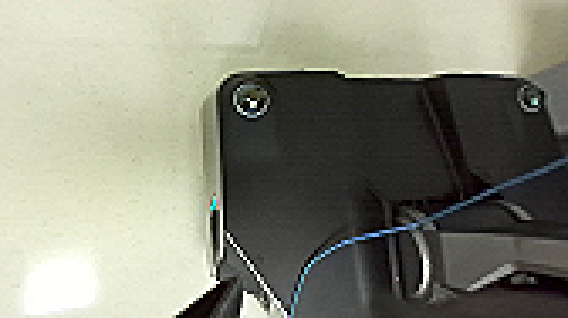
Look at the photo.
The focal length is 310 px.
> What is the depth value of the spot at pixel column 305, row 45?
The spot at pixel column 305, row 45 sits about 832 millimeters away.
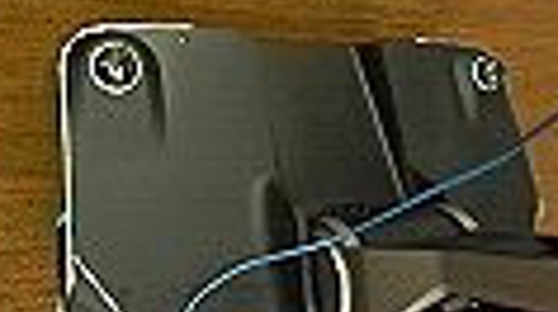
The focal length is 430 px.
> What is the depth value of the spot at pixel column 186, row 262?
The spot at pixel column 186, row 262 sits about 428 millimeters away.
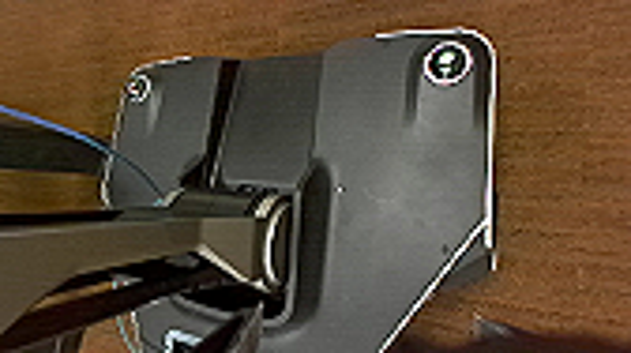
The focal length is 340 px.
> What is the depth value of the spot at pixel column 155, row 336?
The spot at pixel column 155, row 336 sits about 549 millimeters away.
